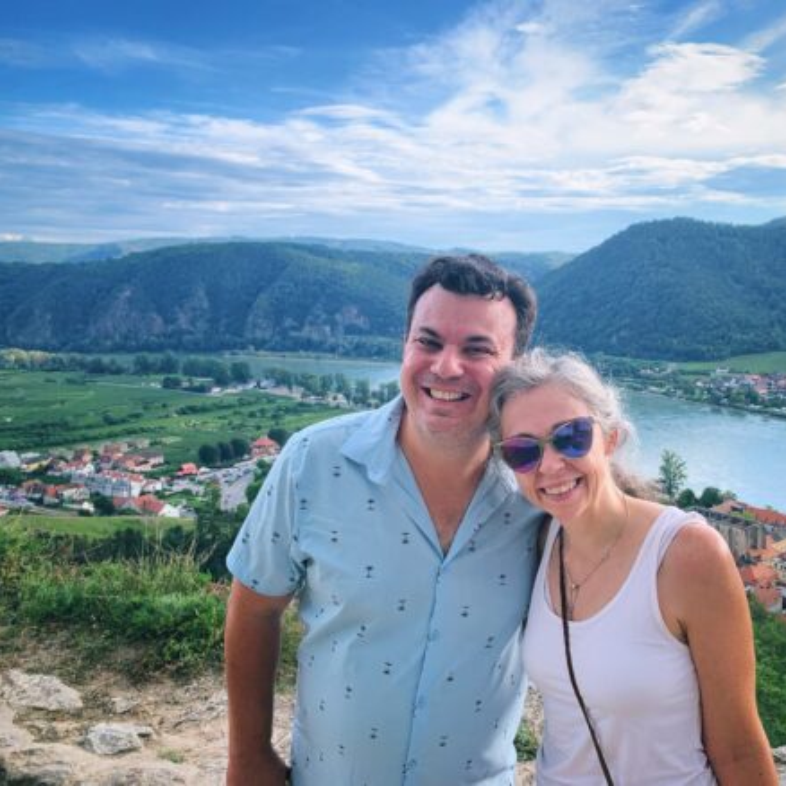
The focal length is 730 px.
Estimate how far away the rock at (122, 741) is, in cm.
199.6
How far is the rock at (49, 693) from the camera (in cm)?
226.6
